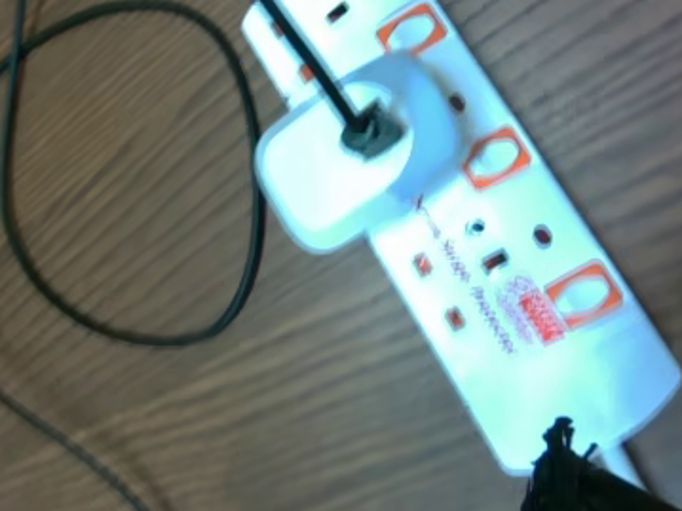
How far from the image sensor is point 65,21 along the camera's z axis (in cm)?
30.5

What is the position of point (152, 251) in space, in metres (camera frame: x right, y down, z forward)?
(-0.096, -0.002, 0.303)

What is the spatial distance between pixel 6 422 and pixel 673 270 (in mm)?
353

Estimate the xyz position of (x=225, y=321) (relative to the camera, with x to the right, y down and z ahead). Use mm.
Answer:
(-56, 32, 291)

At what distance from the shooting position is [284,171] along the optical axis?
0.212 meters

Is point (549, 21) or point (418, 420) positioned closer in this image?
point (549, 21)

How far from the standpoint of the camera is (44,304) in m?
0.331

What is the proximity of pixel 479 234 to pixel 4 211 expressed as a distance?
0.863 ft

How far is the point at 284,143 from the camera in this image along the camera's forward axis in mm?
211

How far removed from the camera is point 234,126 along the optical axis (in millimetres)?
282

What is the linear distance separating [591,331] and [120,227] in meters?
0.219

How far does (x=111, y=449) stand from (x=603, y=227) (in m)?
0.262

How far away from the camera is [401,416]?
26.9cm

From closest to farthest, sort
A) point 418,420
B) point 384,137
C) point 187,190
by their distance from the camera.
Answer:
point 384,137
point 418,420
point 187,190

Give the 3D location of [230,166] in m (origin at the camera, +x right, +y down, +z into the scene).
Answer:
(-0.052, -0.042, 0.284)

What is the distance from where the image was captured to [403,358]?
0.266 metres

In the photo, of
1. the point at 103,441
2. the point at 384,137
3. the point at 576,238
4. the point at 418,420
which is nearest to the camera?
the point at 384,137

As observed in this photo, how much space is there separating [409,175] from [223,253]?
0.121 metres

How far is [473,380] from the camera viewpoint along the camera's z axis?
0.759ft

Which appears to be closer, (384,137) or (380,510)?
(384,137)

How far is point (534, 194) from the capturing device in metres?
0.222

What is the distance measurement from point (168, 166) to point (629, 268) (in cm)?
20.0

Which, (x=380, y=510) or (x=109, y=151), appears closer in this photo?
(x=380, y=510)
